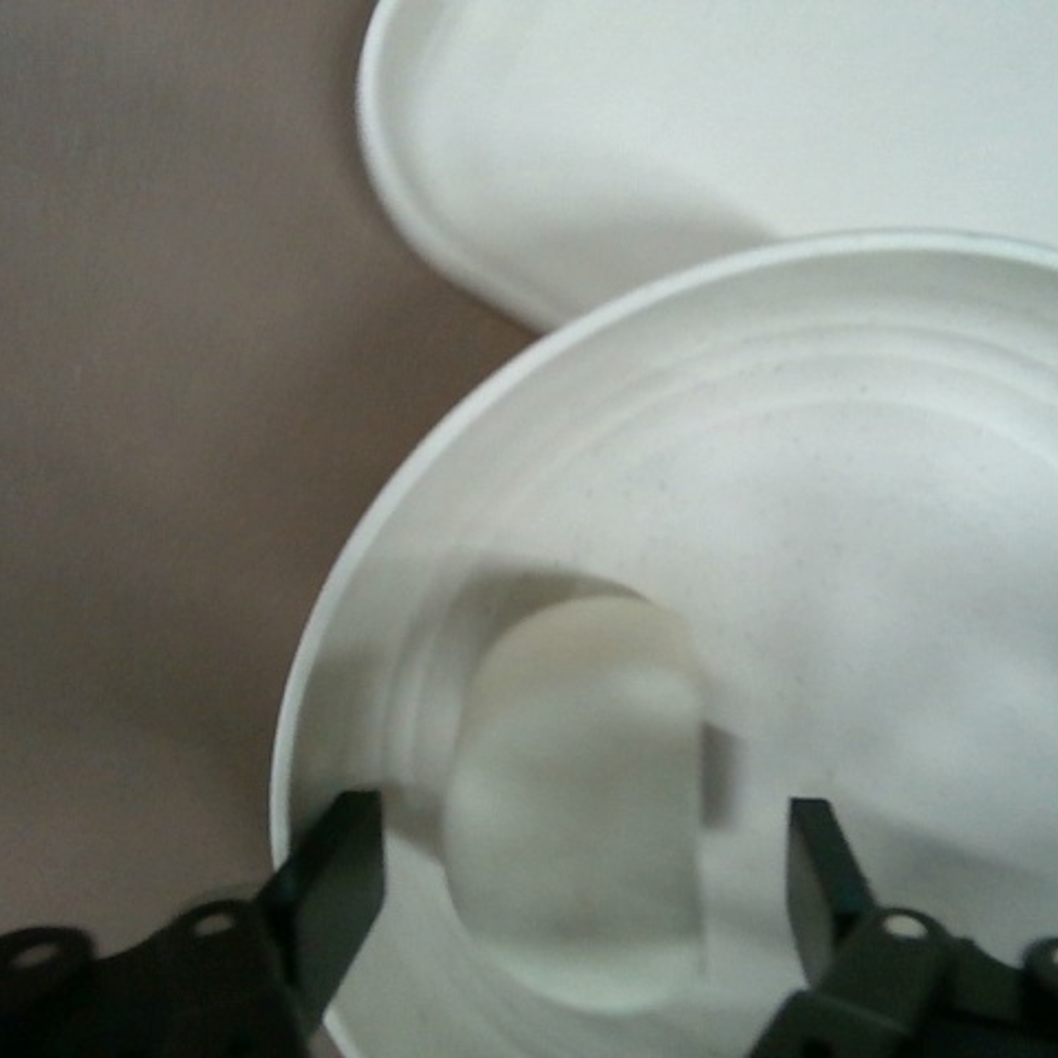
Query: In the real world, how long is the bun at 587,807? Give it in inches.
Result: That's around 2.7in.
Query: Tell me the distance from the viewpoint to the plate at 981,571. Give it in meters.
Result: It's about 0.173m away.
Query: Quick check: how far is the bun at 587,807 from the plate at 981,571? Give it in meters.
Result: About 0.093m.
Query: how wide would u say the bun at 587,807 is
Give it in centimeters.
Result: Maybe 4.2cm.
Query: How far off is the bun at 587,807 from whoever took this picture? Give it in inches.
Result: 5.4in or so.
